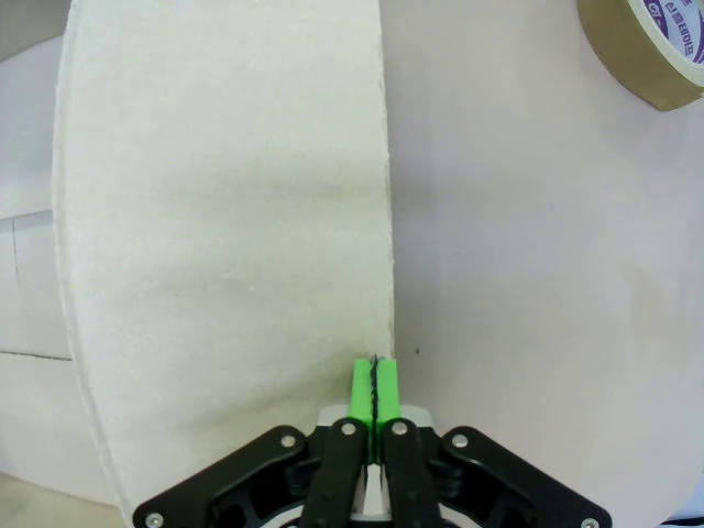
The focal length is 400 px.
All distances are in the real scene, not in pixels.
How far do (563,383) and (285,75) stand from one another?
237mm

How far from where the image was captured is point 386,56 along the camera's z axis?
194 millimetres

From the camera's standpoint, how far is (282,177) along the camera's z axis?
0.126m

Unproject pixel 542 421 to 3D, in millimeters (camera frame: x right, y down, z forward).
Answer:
(127, 99, 229)

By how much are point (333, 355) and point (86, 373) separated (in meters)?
0.094

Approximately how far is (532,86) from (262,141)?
172 mm

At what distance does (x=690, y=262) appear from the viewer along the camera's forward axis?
0.219 meters

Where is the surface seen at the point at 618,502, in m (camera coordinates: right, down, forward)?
(0.236, 0.202, 0.247)

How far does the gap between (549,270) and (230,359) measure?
0.183 m

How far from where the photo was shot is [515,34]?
194 mm

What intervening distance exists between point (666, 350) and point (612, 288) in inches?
3.35

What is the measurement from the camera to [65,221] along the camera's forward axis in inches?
4.14

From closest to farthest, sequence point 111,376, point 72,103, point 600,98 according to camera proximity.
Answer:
point 72,103 → point 111,376 → point 600,98

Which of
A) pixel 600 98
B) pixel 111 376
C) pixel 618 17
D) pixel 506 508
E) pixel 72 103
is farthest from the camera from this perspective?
pixel 600 98

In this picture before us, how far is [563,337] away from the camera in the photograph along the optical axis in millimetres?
221

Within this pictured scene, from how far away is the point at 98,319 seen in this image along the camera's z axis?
0.115 metres

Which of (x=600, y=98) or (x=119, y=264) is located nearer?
(x=119, y=264)

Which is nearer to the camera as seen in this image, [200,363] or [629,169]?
[200,363]

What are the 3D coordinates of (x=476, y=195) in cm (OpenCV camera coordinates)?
(6.9, -4.4, 20.7)

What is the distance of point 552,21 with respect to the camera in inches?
7.58

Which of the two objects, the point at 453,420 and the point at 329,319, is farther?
the point at 453,420

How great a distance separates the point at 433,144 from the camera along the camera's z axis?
20.2 centimetres

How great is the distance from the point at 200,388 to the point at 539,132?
0.219 metres
